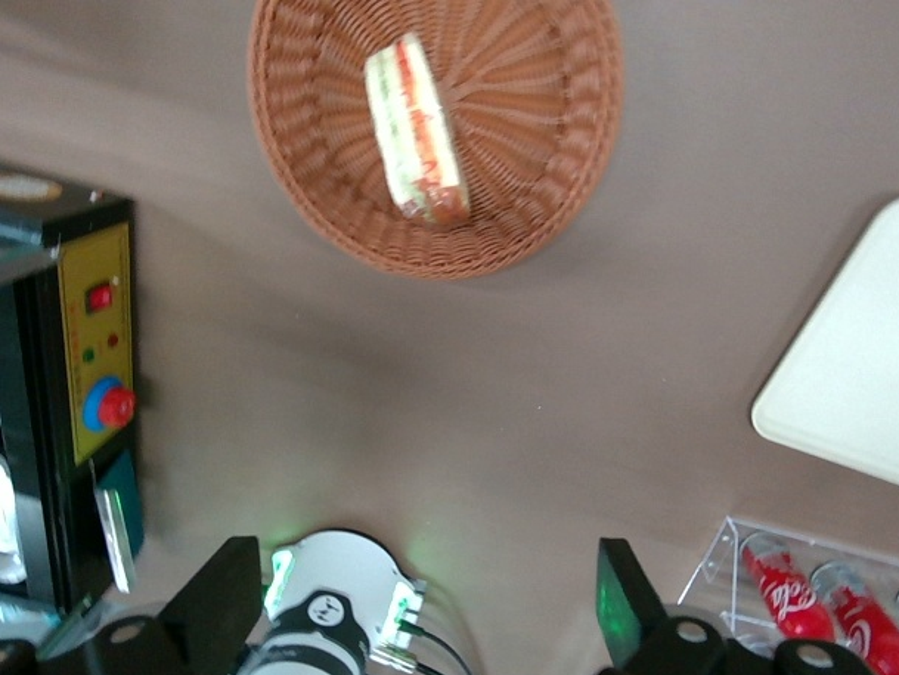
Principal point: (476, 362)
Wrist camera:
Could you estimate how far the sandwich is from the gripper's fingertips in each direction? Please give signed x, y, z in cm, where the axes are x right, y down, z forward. -3.2, -22.3, 26.1
